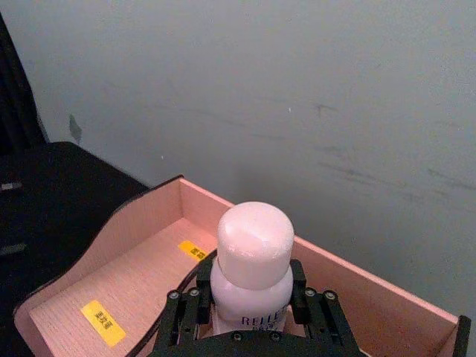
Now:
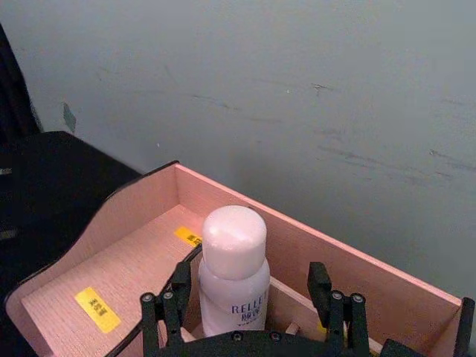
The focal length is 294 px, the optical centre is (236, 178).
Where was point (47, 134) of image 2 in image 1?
[53, 144]
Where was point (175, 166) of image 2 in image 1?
[180, 180]
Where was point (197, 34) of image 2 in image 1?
[202, 53]
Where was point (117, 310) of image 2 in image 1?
[122, 323]
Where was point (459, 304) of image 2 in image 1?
[455, 322]
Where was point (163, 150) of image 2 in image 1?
[167, 162]
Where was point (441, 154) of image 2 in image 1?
[438, 173]
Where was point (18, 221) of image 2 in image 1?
[24, 231]
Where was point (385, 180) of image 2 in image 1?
[384, 196]
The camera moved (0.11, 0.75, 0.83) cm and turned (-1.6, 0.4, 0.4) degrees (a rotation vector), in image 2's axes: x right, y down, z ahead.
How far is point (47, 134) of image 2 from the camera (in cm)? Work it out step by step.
Match in image 1: (53, 144)
Lens distortion: small
Corrected for the turn = (53, 144) rotated by (1.6, -0.4, -0.4) degrees = (49, 137)
Parallax in y = 137 − 134 = 3 px, too small to triangulate
Depth ≈ 72.3 cm
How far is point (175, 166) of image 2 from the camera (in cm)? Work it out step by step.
Match in image 1: (180, 180)
Lens distortion: small
Corrected for the turn = (180, 180) rotated by (1.6, -0.4, -0.4) degrees = (178, 172)
Parallax in y = 172 − 166 = 6 px, too small to triangulate
Depth ≈ 32.0 cm
